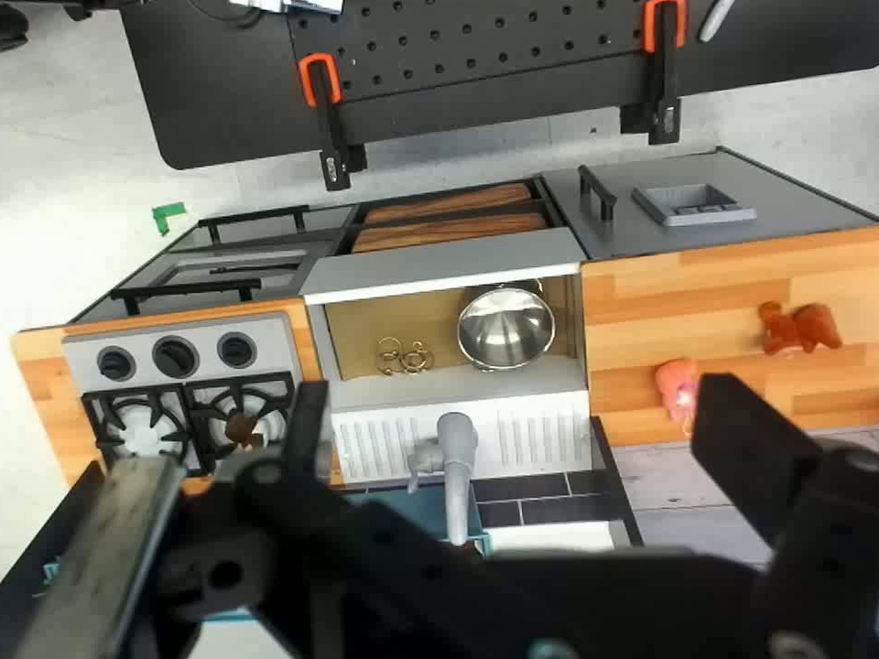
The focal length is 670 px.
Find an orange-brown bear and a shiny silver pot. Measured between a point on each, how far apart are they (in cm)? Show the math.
Orange-brown bear: at (802, 330), depth ≈ 72.5 cm
Shiny silver pot: at (507, 330), depth ≈ 86.5 cm
Difference across the image ≈ 29.6 cm
Depth difference = 86.5 - 72.5 = 14.0 cm
Straight-line distance = √(difference across the image² + depth difference²) = √(29.6² + 14.0²) = 32.7 cm
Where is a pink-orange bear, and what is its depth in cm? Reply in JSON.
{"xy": [678, 388], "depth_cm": 77.9}
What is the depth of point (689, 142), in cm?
121.2
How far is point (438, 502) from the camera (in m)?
0.835
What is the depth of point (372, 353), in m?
0.922
